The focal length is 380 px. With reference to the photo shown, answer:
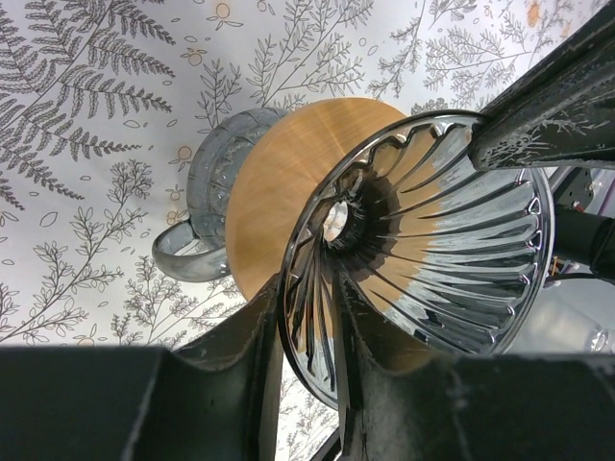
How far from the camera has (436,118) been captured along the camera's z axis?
115 mm

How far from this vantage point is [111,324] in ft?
0.784

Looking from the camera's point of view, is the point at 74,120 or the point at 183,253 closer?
the point at 74,120

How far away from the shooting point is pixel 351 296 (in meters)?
0.115

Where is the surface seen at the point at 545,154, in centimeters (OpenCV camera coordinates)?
(7.2, -2.4, 11.5)

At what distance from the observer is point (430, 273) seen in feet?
0.571

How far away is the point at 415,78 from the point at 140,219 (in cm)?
24.4

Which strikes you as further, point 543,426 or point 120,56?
point 120,56

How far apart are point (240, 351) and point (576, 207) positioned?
58.3 centimetres

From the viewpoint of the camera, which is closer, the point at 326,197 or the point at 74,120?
the point at 326,197

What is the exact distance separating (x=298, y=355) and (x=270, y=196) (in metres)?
0.062

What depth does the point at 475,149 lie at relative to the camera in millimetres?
122

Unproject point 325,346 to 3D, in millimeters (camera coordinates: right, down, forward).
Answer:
(5, 45, 149)

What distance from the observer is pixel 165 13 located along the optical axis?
0.689 feet

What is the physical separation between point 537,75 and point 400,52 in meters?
0.221

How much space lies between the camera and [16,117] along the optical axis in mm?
188

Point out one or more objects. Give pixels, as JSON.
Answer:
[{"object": "clear glass jug", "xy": [213, 178]}]

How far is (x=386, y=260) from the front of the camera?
0.180 meters
